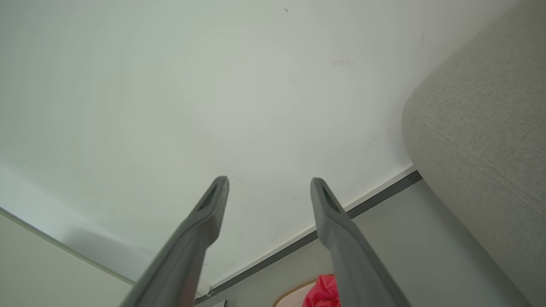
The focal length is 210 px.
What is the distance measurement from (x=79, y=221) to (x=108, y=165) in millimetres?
384

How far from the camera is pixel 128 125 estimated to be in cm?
58.9

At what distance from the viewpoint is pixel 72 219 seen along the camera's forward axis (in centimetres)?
82.9

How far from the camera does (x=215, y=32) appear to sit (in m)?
0.456

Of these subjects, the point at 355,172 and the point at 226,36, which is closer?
the point at 226,36

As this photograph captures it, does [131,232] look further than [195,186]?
Yes

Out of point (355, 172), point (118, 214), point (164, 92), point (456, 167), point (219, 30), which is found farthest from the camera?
point (118, 214)

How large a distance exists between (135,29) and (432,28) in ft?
2.162

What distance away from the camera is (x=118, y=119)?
582 mm

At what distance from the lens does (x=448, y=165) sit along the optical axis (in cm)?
27.8

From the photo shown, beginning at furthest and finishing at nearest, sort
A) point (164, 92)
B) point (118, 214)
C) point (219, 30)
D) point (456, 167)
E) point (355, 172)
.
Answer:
point (118, 214) > point (355, 172) > point (164, 92) > point (219, 30) > point (456, 167)

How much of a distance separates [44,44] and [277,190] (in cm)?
72.6

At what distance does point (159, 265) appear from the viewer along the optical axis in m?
0.063

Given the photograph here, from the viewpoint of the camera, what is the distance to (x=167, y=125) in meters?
0.584

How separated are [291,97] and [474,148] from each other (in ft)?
1.247

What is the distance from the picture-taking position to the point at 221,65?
0.492 m

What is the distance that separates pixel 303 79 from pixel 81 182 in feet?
2.716

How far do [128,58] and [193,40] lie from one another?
17.3cm

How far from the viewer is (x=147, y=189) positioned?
0.714 meters

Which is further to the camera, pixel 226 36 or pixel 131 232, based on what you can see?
pixel 131 232

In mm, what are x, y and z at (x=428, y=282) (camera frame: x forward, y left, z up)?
(450, -356, -254)

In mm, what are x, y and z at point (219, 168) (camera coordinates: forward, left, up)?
(648, 163, 8)

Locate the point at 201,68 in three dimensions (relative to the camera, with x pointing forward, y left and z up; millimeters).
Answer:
(498, 169, 247)
